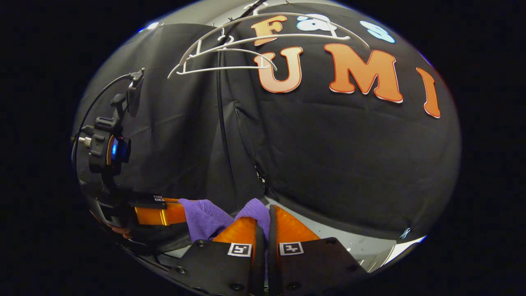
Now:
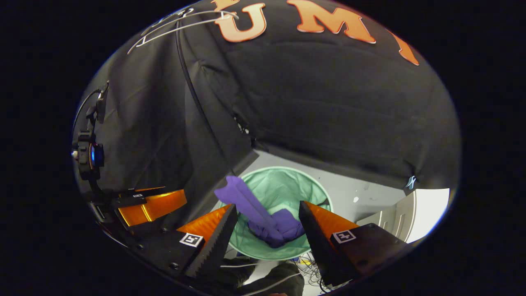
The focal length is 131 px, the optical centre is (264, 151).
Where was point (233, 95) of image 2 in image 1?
[259, 145]
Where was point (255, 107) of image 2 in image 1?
[276, 160]
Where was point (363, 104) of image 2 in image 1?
[373, 170]
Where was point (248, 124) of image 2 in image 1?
[266, 174]
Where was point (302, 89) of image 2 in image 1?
[321, 153]
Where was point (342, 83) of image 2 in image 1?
[358, 150]
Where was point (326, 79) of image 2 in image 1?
[344, 146]
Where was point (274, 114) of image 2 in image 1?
[291, 170]
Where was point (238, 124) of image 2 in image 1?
[257, 172]
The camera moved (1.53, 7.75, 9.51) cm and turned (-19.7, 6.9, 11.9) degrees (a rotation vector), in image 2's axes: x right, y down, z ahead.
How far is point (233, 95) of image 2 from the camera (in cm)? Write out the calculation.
Same point in image 1: (259, 145)
Lens distortion: too large to triangulate
Estimated depth ≈ 81.9 cm
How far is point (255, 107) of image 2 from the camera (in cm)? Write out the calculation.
Same point in image 1: (276, 160)
Lens distortion: too large to triangulate
Estimated depth ≈ 83.2 cm
